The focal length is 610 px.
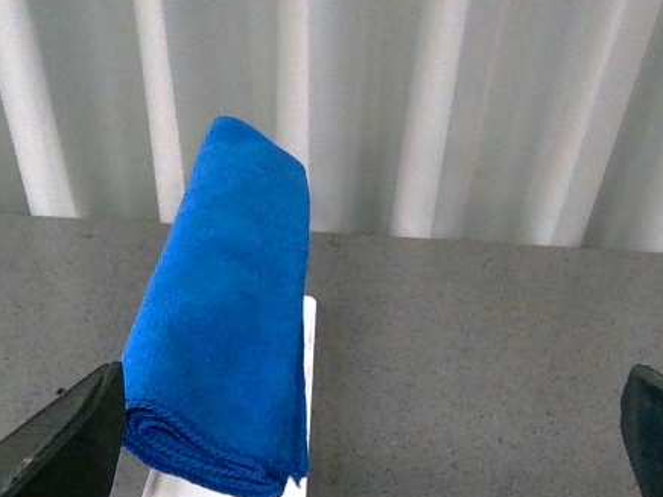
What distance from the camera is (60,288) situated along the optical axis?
591mm

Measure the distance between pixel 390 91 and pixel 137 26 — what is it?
0.871 ft

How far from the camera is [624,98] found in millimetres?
634

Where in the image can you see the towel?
(225, 315)

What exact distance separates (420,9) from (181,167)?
30.0cm

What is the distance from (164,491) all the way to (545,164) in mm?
519

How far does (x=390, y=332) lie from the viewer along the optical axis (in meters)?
0.56

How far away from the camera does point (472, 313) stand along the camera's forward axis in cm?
59.7

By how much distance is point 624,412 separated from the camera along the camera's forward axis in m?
0.10

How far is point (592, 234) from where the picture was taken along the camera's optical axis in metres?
0.74

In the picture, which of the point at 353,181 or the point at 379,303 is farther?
the point at 353,181

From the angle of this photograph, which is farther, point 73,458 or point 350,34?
point 350,34

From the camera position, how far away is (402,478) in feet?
1.37

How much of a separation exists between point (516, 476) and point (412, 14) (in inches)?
16.88

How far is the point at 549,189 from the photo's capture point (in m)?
0.69

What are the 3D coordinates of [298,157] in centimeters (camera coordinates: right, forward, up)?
(-3.6, 66.4, 9.9)

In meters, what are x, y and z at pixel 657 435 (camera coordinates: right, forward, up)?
(0.049, 0.091, -0.028)

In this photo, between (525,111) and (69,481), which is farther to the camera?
(525,111)
